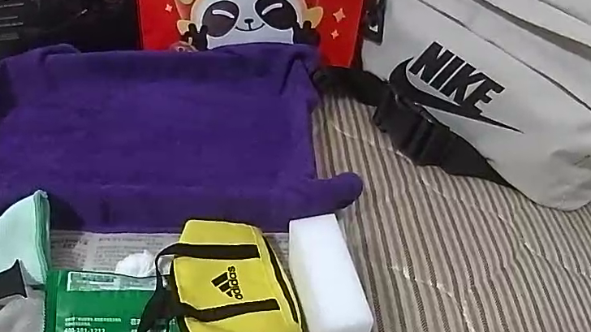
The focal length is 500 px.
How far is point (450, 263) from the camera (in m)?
0.365
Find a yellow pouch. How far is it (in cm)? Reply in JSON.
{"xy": [234, 290], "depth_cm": 31.6}
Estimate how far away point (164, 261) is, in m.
0.321
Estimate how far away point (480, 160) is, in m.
0.432
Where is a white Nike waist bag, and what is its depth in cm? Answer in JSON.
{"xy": [542, 79], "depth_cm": 35.6}
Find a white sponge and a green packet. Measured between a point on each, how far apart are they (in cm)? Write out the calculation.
White sponge: pixel (331, 286), depth ≈ 28.2 cm
Green packet: pixel (96, 314), depth ≈ 30.5 cm
Difference in the image plane ≈ 14.9 cm
Depth difference = 30.5 - 28.2 = 2.3 cm
Straight-line distance = sqrt(difference in the image plane^2 + depth difference^2) = sqrt(14.9^2 + 2.3^2) = 15.1 cm
